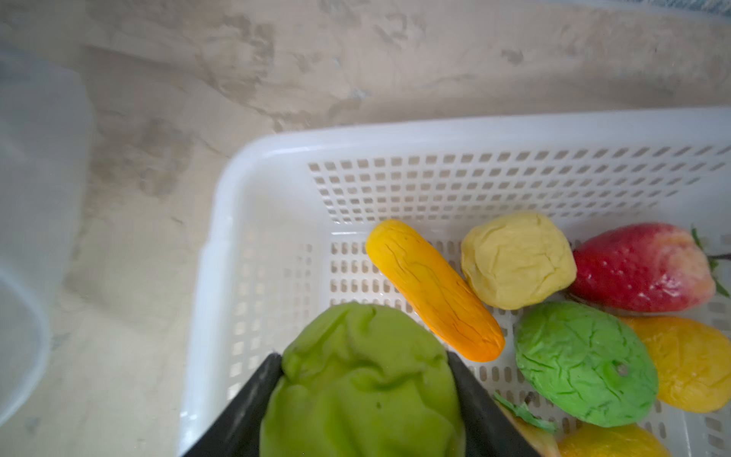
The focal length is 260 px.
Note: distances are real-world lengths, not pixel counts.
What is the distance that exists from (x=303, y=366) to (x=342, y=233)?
0.558 ft

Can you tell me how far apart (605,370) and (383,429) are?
15.7 centimetres

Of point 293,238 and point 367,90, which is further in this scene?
point 367,90

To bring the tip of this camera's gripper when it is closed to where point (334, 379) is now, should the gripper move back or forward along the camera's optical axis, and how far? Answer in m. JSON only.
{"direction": "back", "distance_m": 0.020}

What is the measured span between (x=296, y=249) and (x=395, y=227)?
8.0 centimetres

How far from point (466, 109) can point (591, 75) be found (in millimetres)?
123

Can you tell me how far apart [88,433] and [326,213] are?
0.29 m

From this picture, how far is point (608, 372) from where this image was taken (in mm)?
144

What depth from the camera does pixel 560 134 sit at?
142mm

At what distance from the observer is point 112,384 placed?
0.797ft

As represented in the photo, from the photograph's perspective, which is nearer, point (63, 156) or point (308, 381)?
point (308, 381)

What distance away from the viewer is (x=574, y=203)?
0.638 feet

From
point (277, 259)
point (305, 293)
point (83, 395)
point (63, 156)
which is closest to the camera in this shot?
point (277, 259)

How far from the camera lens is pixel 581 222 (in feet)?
0.70

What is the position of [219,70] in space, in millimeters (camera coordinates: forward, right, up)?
(298, -164, 168)

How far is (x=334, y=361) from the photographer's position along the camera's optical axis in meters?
0.08

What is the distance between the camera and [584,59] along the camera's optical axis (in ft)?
0.83

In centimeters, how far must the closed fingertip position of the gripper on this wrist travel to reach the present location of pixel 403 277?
10.2

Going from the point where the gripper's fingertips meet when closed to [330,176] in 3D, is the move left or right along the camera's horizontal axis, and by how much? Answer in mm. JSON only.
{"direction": "left", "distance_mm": 20}

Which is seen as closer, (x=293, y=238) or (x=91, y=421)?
(x=293, y=238)

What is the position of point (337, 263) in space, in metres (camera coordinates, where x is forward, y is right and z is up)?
(0.241, -0.022, -0.034)

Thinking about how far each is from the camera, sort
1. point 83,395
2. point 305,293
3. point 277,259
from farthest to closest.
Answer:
point 83,395, point 305,293, point 277,259

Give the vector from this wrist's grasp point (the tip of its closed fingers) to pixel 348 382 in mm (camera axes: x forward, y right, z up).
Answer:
(-23, -2, 9)

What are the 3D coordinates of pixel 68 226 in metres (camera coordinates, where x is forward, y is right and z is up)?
(0.281, -0.320, -0.002)

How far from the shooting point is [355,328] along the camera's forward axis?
0.08 m

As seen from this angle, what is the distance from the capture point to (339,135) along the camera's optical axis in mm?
153

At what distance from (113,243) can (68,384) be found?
12.9 cm
